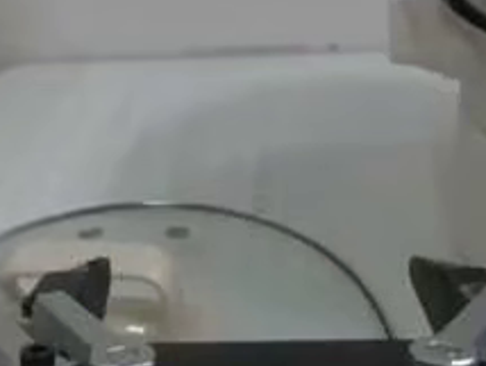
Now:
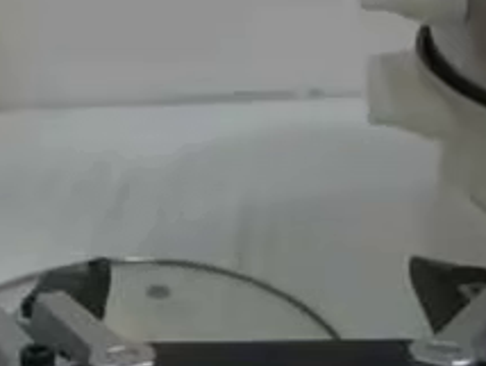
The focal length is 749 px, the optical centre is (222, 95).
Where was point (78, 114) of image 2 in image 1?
[96, 66]
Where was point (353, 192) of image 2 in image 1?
[370, 141]
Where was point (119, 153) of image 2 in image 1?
[137, 103]
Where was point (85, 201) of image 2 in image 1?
[103, 148]
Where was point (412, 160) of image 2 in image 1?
[429, 111]
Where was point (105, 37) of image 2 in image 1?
out of view
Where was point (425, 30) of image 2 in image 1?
out of view
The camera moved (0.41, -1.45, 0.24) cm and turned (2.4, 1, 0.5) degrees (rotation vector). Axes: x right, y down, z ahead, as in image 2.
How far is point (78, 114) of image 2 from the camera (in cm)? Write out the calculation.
In image 1: (96, 66)
Lens distortion: small
With the camera's turn undone = (96, 66) rotated by (-2.4, -1, -0.5) degrees = (82, 99)
Disparity in y = 99 - 114 = -15 px
Pixels from centre = 99 - 95 = 4 px
Depth = (focal length · move down - pixels from centre · move ahead) / disparity = (749 · (-1.45) - 4 · 0.24) / (-15) = (-1086.05 - 0.96) / (-15) = -1087.01 / (-15) = 72.5 cm
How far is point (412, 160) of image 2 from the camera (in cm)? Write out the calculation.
In image 1: (429, 111)
Lens distortion: small
With the camera's turn undone = (429, 111) rotated by (-2.4, -1, -0.5) degrees = (416, 141)
Disparity in y = 141 - 160 = -19 px
Pixels from centre = 141 - 95 = 46 px
Depth = (focal length · move down - pixels from centre · move ahead) / disparity = (749 · (-1.45) - 46 · 0.24) / (-19) = (-1086.05 - 11.04) / (-19) = -1097.09 / (-19) = 57.7 cm
